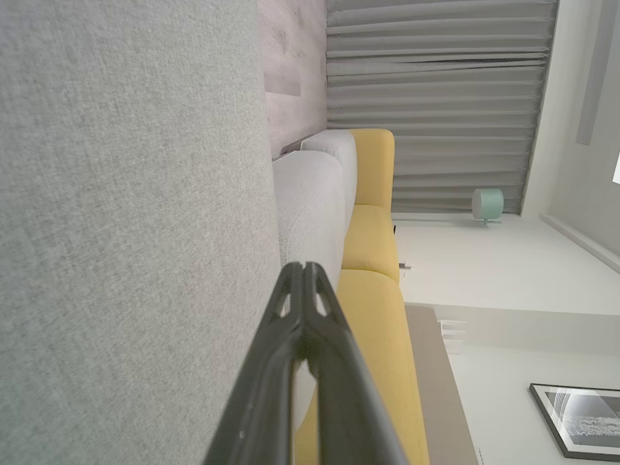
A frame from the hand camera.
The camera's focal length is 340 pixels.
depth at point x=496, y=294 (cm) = 210.2
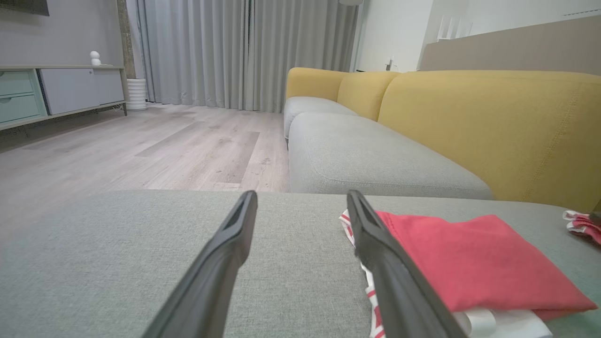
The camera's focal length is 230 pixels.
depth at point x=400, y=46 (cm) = 194.4
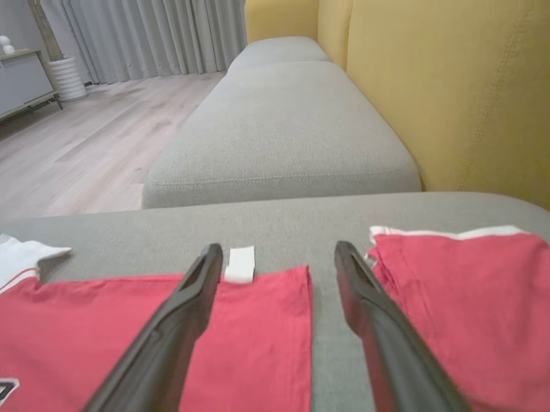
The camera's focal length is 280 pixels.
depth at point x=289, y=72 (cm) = 111.8
